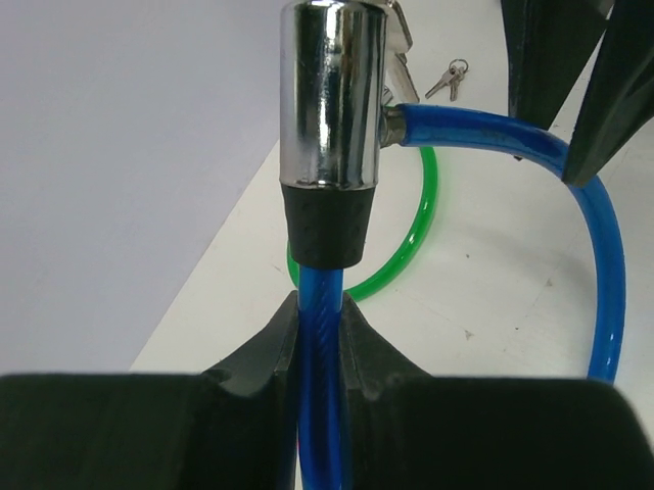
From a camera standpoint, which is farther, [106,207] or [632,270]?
[106,207]

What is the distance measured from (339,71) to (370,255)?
11.18 inches

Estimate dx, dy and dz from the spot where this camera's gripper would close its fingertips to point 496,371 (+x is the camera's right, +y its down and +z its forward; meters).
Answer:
(0.108, 0.057, 0.098)

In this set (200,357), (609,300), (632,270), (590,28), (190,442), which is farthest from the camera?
(200,357)

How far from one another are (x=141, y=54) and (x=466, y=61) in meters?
0.378

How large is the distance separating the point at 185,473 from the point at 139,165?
55.2cm

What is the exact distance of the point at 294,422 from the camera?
9.5 centimetres

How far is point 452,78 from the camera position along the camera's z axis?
1.300 ft

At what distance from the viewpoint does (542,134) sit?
137 mm

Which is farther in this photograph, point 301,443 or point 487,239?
point 487,239

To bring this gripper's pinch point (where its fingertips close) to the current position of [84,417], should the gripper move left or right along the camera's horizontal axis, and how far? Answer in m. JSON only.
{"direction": "left", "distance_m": 0.016}

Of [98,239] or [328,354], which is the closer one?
[328,354]

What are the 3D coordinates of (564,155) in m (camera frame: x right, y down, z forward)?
(0.083, -0.034, 0.139)

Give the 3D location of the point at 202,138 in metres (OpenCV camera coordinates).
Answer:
(-0.176, -0.156, 0.548)

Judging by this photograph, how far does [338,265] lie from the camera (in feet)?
0.343

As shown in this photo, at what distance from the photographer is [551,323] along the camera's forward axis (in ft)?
0.783

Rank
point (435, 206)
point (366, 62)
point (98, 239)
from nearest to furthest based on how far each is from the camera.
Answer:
point (366, 62) < point (435, 206) < point (98, 239)

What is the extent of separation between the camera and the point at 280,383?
0.233ft

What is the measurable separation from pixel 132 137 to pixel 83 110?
0.059m

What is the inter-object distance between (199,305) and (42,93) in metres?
0.305

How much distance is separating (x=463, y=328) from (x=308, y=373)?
19.7 centimetres

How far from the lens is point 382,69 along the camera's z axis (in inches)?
3.77

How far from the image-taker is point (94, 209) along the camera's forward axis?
1.646 ft

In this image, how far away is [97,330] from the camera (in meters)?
0.552

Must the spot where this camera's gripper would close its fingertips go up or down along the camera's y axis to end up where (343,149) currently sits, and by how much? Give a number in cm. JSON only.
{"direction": "up", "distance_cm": 4.2}

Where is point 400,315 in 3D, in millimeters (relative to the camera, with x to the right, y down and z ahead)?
(55, 52, 314)

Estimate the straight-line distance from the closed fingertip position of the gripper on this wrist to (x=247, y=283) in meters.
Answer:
0.346
